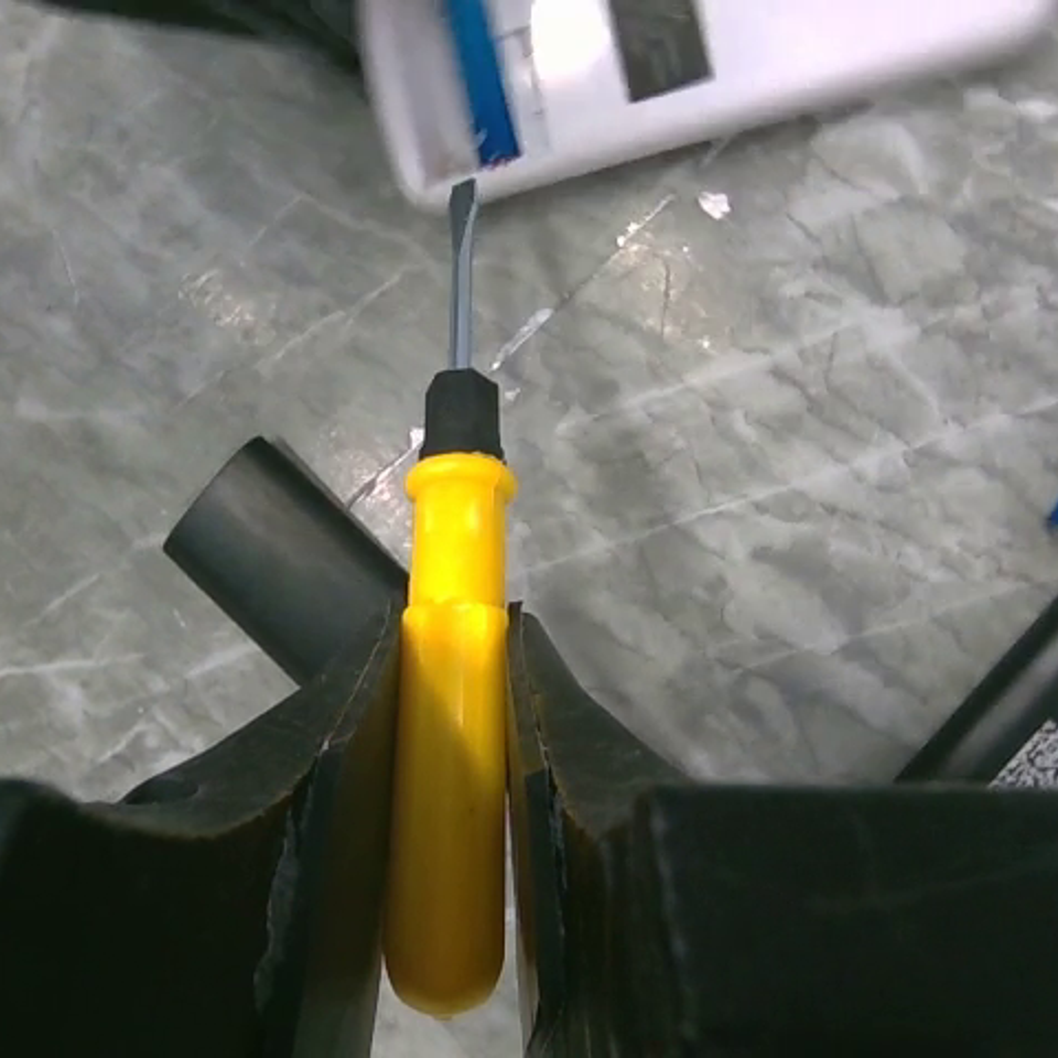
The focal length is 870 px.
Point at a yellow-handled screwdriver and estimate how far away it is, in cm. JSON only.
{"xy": [441, 937], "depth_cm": 10.9}
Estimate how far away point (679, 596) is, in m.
0.20
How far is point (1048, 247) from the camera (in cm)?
17.5
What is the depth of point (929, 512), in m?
0.18
